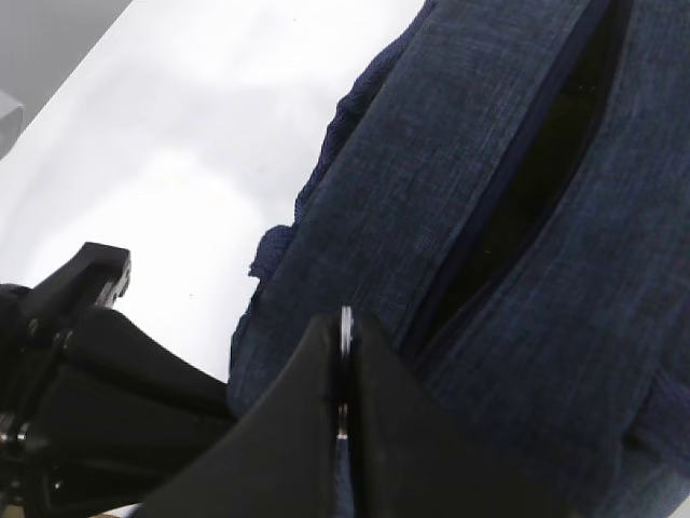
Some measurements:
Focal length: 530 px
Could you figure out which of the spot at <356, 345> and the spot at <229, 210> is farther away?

The spot at <229, 210>

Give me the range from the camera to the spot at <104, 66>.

66.0 centimetres

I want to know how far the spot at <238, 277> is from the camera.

43.5 centimetres

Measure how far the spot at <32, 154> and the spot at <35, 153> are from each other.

0.3 centimetres

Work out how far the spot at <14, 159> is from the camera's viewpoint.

64.2 centimetres

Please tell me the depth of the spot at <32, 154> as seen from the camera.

63.1 centimetres

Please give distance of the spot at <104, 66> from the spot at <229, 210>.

33.0 centimetres

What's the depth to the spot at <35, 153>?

63.0 centimetres

